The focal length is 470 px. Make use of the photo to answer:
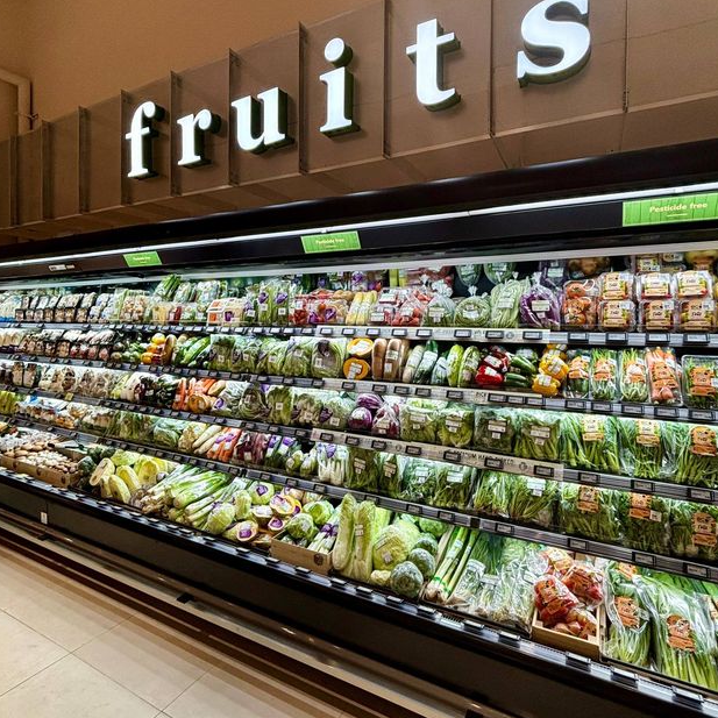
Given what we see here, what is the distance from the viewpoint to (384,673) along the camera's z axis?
6.14 ft

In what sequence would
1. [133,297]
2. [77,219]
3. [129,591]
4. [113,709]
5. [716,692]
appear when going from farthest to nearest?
1. [77,219]
2. [133,297]
3. [129,591]
4. [113,709]
5. [716,692]

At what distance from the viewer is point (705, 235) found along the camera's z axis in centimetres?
160

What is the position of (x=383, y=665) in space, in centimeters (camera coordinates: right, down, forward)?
(9, 118, 188)

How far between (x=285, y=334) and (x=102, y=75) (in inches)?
184

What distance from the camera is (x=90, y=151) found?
4.51 metres

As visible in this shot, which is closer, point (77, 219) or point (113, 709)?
point (113, 709)

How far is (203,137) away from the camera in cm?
359

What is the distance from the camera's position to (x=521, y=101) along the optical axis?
2487 mm

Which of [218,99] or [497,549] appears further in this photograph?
[218,99]

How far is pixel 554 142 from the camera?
287 centimetres

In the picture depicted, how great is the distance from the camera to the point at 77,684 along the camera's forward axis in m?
2.17

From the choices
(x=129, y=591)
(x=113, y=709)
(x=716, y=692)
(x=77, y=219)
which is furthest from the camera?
(x=77, y=219)

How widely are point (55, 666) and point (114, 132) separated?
4292 millimetres

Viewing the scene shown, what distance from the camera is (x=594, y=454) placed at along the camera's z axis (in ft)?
6.03

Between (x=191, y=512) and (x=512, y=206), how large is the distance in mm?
2219

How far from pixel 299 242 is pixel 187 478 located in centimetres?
162

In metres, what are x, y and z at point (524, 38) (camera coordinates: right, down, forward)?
(0.83, -1.61, 2.29)

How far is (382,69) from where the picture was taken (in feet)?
9.39

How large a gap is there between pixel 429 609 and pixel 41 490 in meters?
2.58

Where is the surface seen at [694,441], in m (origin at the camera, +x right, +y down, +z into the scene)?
(1.19, 0.29, 1.69)

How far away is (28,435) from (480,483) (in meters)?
3.47

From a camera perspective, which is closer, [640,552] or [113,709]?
[640,552]
